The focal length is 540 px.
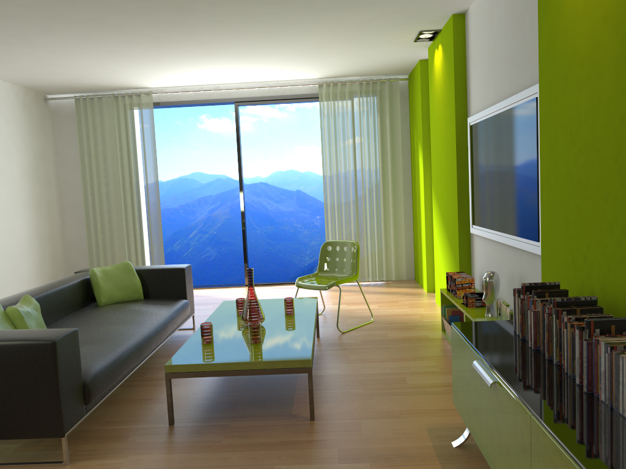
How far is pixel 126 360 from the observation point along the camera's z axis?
3305 millimetres

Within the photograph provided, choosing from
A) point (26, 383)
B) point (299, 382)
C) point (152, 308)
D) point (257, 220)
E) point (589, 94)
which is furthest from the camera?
point (257, 220)

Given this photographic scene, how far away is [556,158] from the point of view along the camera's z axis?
101 inches

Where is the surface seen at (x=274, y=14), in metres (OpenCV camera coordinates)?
(-0.30, -1.72, 4.22)

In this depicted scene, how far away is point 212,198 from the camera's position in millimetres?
13145

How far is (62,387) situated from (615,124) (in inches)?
105

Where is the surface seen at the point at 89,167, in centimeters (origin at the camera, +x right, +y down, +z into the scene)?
(-289, -87, 702)

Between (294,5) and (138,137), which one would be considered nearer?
(294,5)

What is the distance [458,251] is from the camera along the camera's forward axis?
463 cm

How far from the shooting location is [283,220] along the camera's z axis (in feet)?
43.8

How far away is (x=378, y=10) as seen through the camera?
4.26 m

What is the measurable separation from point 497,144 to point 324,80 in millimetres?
3713

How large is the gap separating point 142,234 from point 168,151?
6.13m

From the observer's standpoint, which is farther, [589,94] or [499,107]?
[499,107]

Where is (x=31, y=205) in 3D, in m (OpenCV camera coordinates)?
(-3.38, -0.35, 6.51)

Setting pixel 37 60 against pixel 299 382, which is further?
pixel 37 60

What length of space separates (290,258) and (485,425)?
11.4 metres

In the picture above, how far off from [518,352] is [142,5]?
339 centimetres

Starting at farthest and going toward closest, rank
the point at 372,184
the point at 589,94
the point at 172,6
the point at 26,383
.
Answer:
the point at 372,184 > the point at 172,6 > the point at 26,383 > the point at 589,94

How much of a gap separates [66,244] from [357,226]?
3873 millimetres

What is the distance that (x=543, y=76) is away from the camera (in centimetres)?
267

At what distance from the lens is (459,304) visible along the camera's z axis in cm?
394

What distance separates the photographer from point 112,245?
23.3ft
